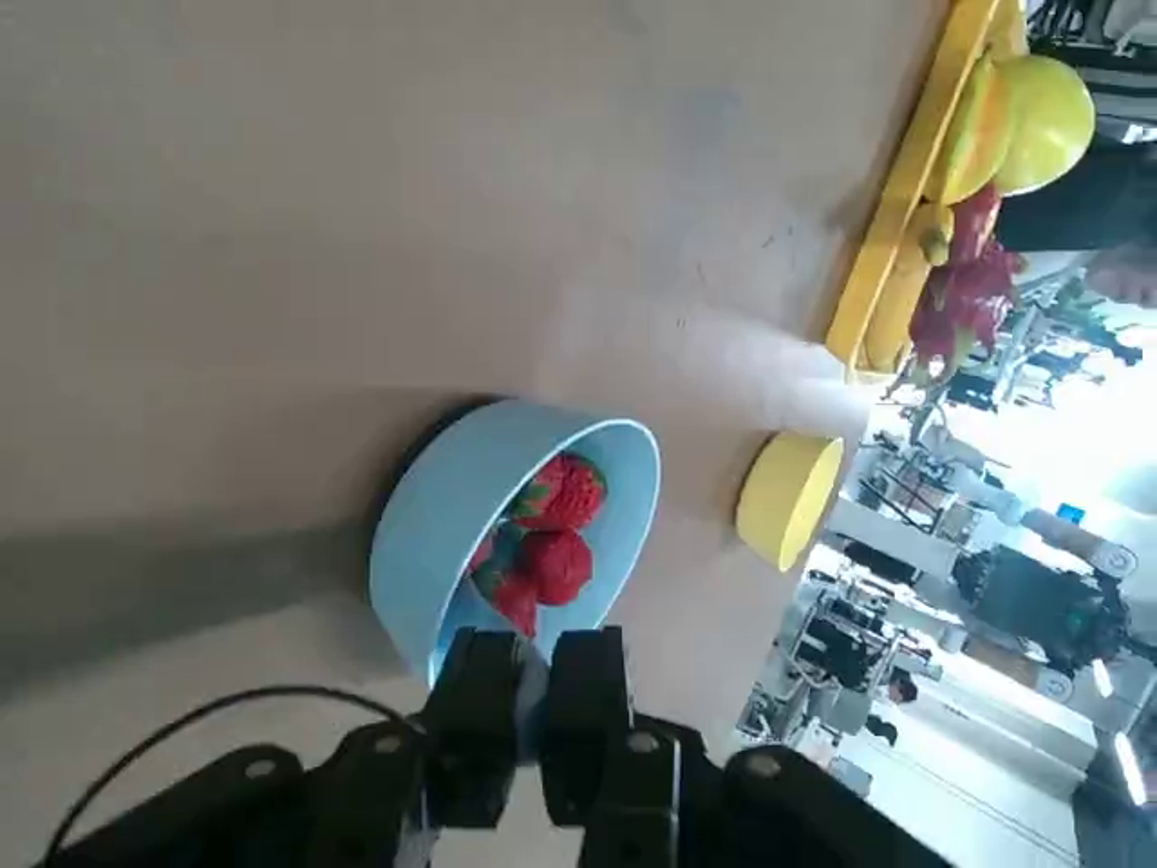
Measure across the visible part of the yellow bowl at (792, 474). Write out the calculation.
Real span ≈ 9.9 cm
Edge pixels: (758, 552), (811, 436)
Apparent span = √((811 − 758)² + (552 − 436)²) = 128 px
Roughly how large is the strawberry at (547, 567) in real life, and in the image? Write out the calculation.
Real span ≈ 2.9 cm
Edge pixels: (519, 567), (592, 567)
Apparent span = 592 − 519 = 73 px
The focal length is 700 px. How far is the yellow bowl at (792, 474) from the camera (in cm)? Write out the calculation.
Depth = focal length × real span / apparent span = 700 × 9.9 / 128 = 54.1 cm
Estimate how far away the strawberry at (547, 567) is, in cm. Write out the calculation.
Depth = focal length × real span / apparent span = 700 × 2.9 / 73 = 27.8 cm
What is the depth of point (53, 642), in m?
0.16
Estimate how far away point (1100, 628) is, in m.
2.00
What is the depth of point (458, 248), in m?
0.21
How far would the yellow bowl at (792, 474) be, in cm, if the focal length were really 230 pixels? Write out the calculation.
Depth = focal length × real span / apparent span = 230 × 9.9 / 128 = 17.8 cm
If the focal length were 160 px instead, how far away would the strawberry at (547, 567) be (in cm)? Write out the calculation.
Depth = focal length × real span / apparent span = 160 × 2.9 / 73 = 6.4 cm
